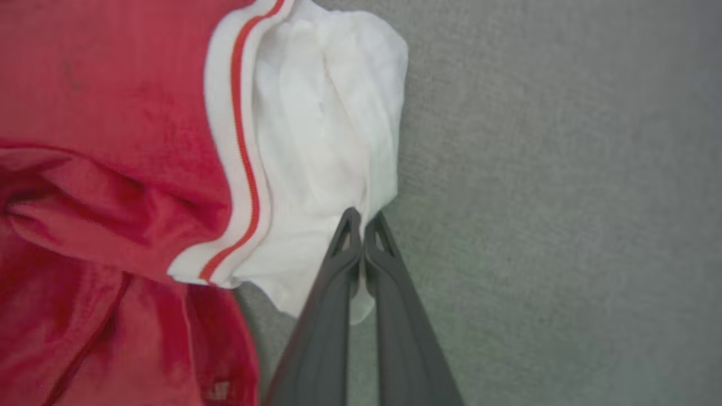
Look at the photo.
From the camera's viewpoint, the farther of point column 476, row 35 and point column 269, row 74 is point column 476, row 35.
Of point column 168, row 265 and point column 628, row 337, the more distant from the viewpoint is point column 628, row 337.
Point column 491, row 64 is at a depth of 15.1 centimetres.
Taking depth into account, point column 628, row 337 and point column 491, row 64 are 16.9 centimetres apart.
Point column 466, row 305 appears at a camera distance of 13.5 centimetres.
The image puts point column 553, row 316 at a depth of 14.0 centimetres.
